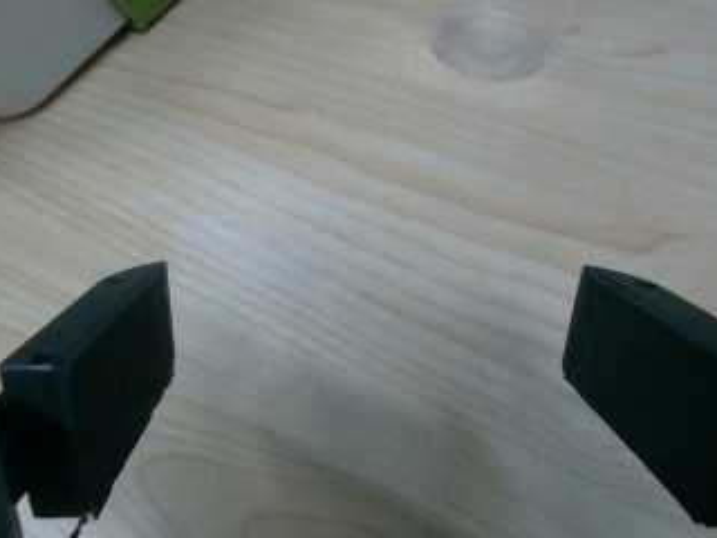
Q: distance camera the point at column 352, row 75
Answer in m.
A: Approx. 0.20 meters
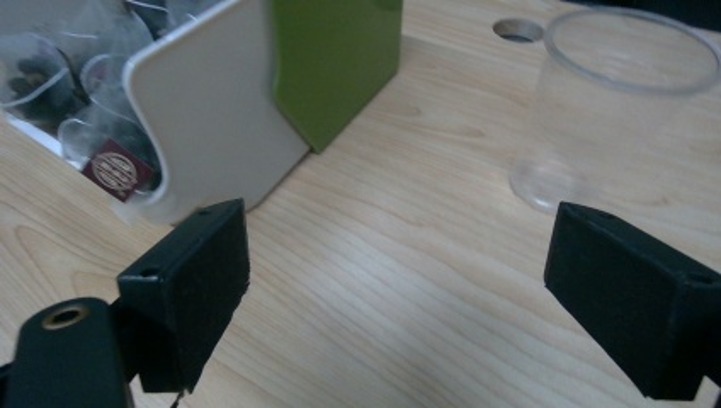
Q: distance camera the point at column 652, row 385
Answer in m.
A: Approx. 0.07 meters
